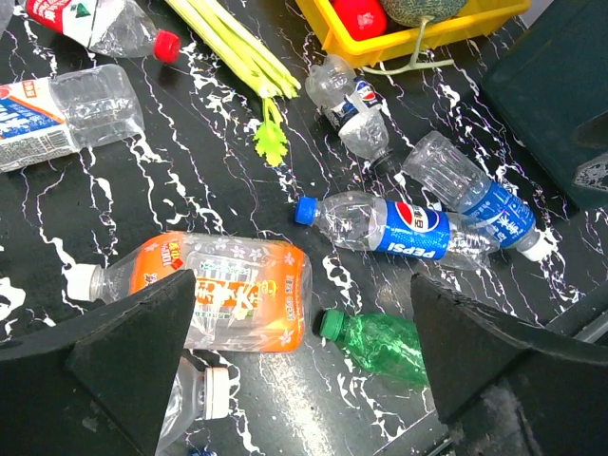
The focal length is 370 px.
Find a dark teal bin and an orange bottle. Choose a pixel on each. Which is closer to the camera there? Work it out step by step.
Dark teal bin: pixel (560, 85), depth ≈ 48.1 cm
Orange bottle: pixel (218, 290), depth ≈ 30.5 cm
Depths: 30.5 < 48.1
Answer: orange bottle
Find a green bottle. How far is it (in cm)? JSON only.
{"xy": [380, 344], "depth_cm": 36.1}
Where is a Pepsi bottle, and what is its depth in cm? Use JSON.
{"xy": [408, 228], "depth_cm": 40.2}
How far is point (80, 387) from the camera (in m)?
0.075
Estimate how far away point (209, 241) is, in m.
0.319
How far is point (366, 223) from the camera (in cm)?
39.7
